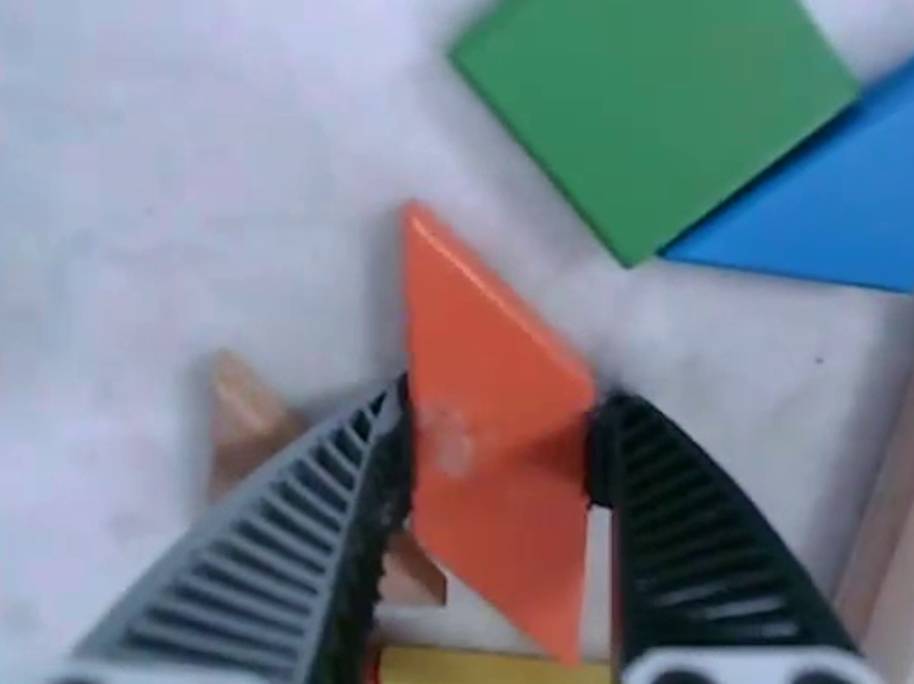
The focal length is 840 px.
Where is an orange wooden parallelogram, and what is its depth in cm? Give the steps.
Location: (474, 310)
Edges: (416, 436), (584, 429)
Apparent span = √((584 - 416)² + (436 - 429)²) = 168 px
True span ≈ 2.3 cm
Depth = focal length × true span / apparent span = 840 × 2.3 / 168 = 11.5 cm
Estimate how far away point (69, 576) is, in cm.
12.7
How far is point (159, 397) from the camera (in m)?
0.119
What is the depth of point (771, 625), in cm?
8.1
